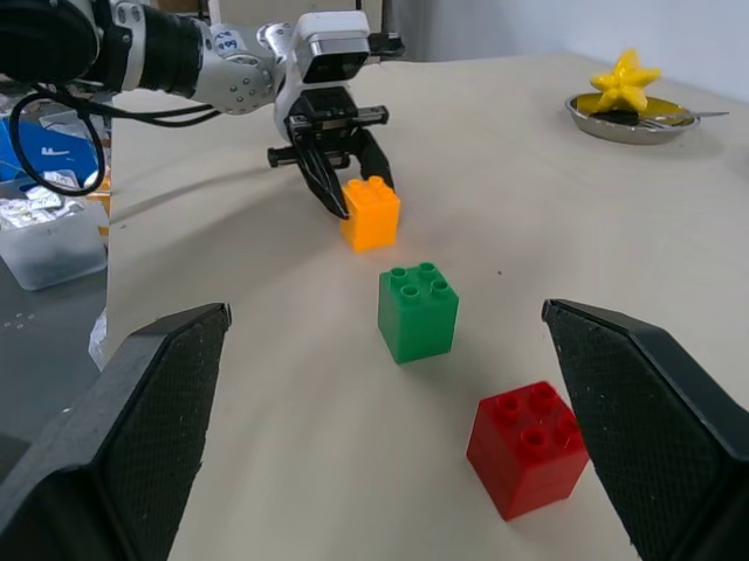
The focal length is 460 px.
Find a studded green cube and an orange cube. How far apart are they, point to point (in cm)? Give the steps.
Studded green cube: pixel (417, 310), depth ≈ 22.5 cm
Orange cube: pixel (370, 228), depth ≈ 31.8 cm
Difference in the image plane ≈ 5.4 cm
Depth difference = 31.8 − 22.5 = 9.3 cm
Total distance = √(difference in the image plane² + depth difference²) = √(5.4² + 9.3²) = 10.8 cm
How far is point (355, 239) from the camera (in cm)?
32.1
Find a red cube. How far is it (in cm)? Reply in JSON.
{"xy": [527, 452], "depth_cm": 16.2}
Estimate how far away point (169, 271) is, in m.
0.306
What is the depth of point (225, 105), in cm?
37.6
